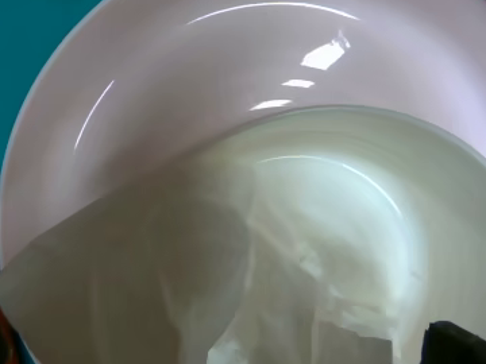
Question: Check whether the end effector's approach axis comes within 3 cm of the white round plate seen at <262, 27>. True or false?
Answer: false

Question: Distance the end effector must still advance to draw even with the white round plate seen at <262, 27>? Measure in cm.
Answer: Looks like 7.8 cm.

